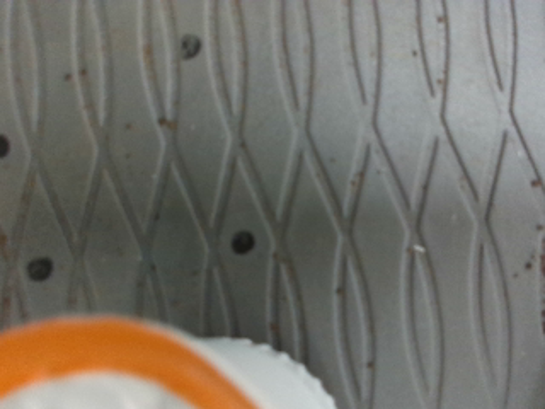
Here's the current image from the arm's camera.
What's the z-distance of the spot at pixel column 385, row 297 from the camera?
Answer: In camera coordinates, the spot at pixel column 385, row 297 has a depth of 3.0 in.
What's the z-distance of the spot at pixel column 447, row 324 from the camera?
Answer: In camera coordinates, the spot at pixel column 447, row 324 has a depth of 3.0 in.
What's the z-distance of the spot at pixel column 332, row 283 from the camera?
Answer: In camera coordinates, the spot at pixel column 332, row 283 has a depth of 3.0 in.
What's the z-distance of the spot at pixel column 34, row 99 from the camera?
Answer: In camera coordinates, the spot at pixel column 34, row 99 has a depth of 3.0 in.
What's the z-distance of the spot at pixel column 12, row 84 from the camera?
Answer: In camera coordinates, the spot at pixel column 12, row 84 has a depth of 3.0 in.
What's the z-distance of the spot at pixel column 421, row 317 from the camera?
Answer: In camera coordinates, the spot at pixel column 421, row 317 has a depth of 3.0 in.
